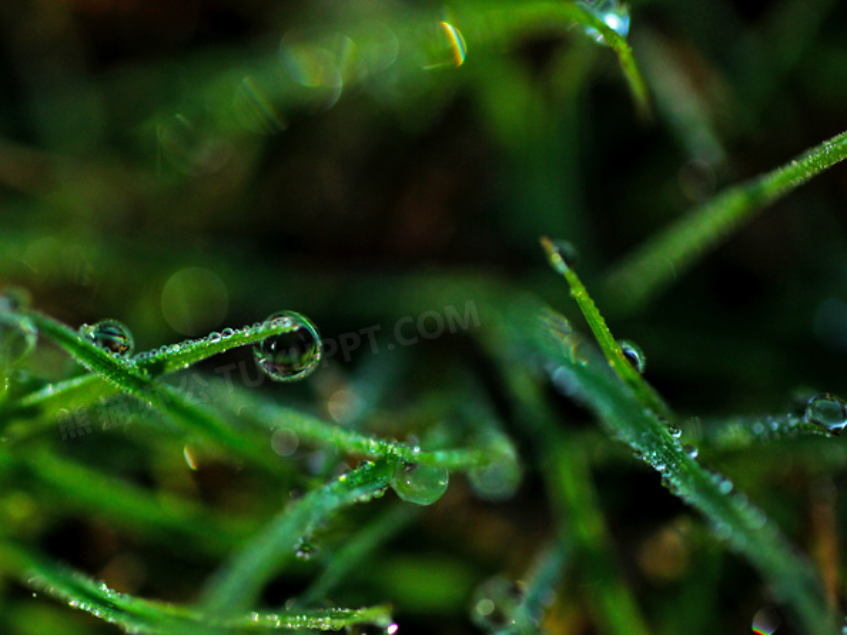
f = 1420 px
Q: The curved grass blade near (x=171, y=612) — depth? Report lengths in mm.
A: 50
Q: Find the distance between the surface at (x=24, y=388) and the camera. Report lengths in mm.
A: 54
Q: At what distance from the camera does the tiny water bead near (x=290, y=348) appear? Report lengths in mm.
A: 50
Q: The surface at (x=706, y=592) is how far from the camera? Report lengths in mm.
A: 59
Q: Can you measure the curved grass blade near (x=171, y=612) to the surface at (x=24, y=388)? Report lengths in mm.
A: 10
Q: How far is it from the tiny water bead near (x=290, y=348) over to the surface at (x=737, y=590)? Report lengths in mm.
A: 24
